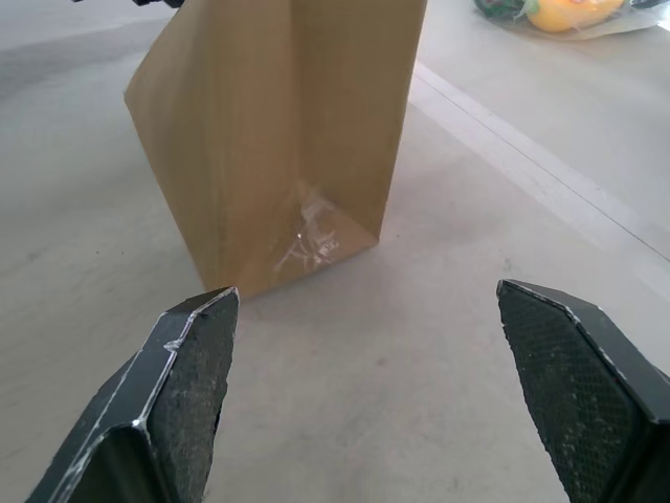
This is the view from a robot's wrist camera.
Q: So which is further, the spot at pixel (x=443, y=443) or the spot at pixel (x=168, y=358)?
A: the spot at pixel (x=443, y=443)
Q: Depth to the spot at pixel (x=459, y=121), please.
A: 331 mm
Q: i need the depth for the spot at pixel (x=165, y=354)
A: 66 mm
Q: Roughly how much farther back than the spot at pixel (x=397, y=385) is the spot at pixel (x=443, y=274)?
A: 43 mm
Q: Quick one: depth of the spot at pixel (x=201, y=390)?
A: 75 mm
